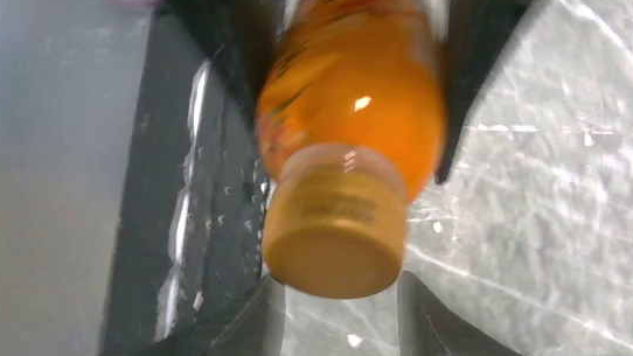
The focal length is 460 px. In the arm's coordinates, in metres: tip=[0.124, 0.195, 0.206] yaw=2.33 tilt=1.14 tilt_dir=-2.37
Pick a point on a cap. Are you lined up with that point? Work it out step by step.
Cap: at (335, 225)
Spot straight below the gripper: (339, 283)
Error right in the picture ≈ 0.003 m
Error up in the picture ≈ 0.009 m
Picture right, in the arm's axes = (cos(yaw), sin(yaw)) = (cos(2.33), sin(2.33)) = (-0.688, 0.725)
Picture up, in the arm's axes = (-sin(yaw), cos(yaw)) = (-0.725, -0.688)
Move = error right * picture right + error up * picture up = 0.003 * (-0.688, 0.725) + 0.009 * (-0.725, -0.688) = (-0.009, -0.004) m
New position = tip + move = (0.124, 0.195) + (-0.009, -0.004) = (0.115, 0.191) m
Length of the move = sqrt((-0.009)^2 + (-0.004)^2) = 0.010 m
Lined up (within 0.02 m)? 0.010 < 0.02, so yes
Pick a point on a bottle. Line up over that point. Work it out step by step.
Bottle: at (350, 111)
Spot straight below the gripper: (339, 283)
Error right in the picture ≈ 0.005 m
Error up in the picture ≈ 0.043 m
Picture right, in the arm's axes = (cos(yaw), sin(yaw)) = (cos(2.33), sin(2.33)) = (-0.688, 0.725)
Picture up, in the arm's axes = (-sin(yaw), cos(yaw)) = (-0.725, -0.688)
Move = error right * picture right + error up * picture up = 0.005 * (-0.688, 0.725) + 0.043 * (-0.725, -0.688) = (-0.035, -0.026) m
New position = tip + move = (0.124, 0.195) + (-0.035, -0.026) = (0.089, 0.169) m
Length of the move = sqrt((-0.035)^2 + (-0.026)^2) = 0.044 m
Lined up before the move (within 0.02 m)? 0.044 >= 0.02, so no
